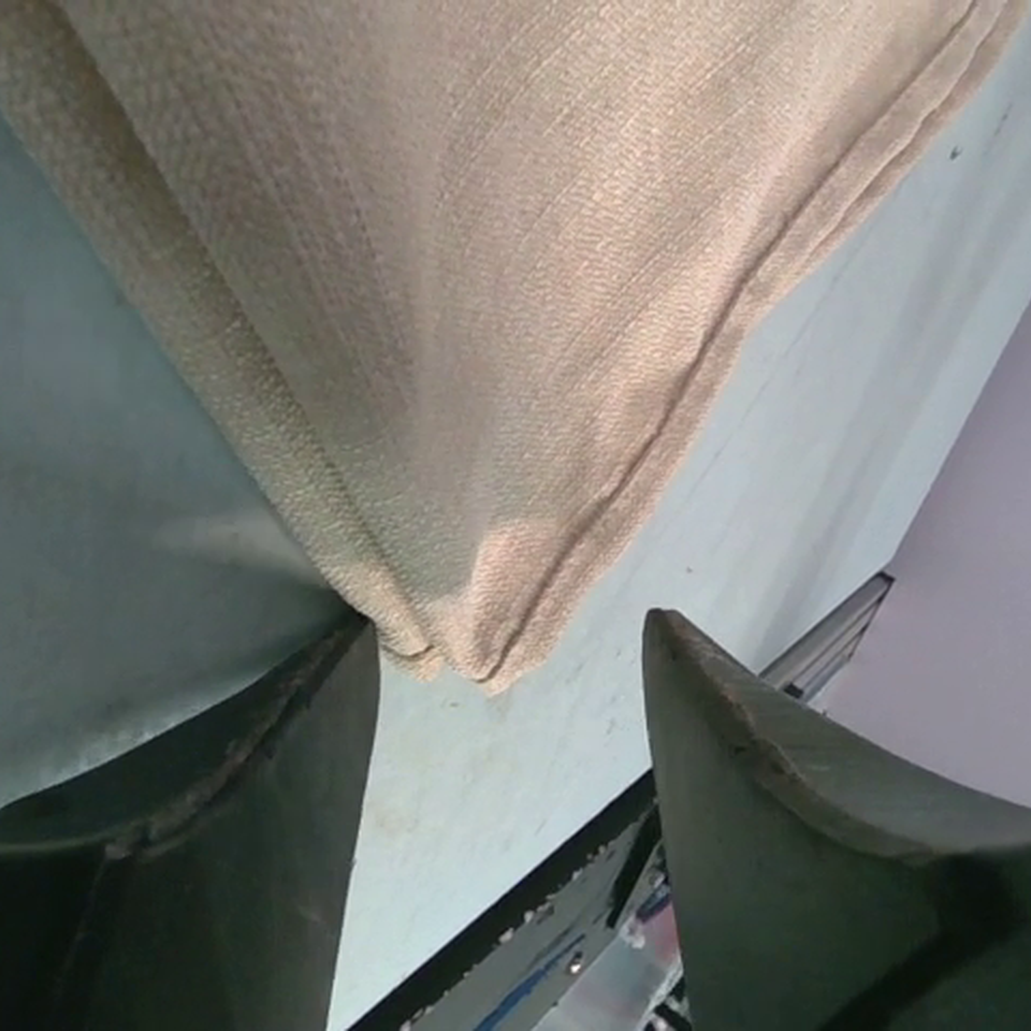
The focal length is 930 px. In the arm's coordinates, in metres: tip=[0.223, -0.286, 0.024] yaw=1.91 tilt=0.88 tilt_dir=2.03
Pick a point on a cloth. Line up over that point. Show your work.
Cloth: pixel (452, 213)
Where the gripper would land: (439, 593)
Gap right in the image ≈ 0.009 m
Gap up in the image ≈ 0.062 m
Image right, in the arm's axes = (cos(yaw), sin(yaw)) = (cos(1.91), sin(1.91)) = (-0.333, 0.943)
Image up, in the arm's axes = (-sin(yaw), cos(yaw)) = (-0.943, -0.333)
Move = gap right × image right + gap up × image up = 0.009 × (-0.333, 0.943) + 0.062 × (-0.943, -0.333) = (-0.061, -0.012) m
Goal = tip + move = (0.223, -0.286) + (-0.061, -0.012) = (0.162, -0.298) m
Distance to move = √((-0.061)² + (-0.012)²) = 0.062 m
Lined up already (within 0.02 m)? 0.062 ≥ 0.02, so no
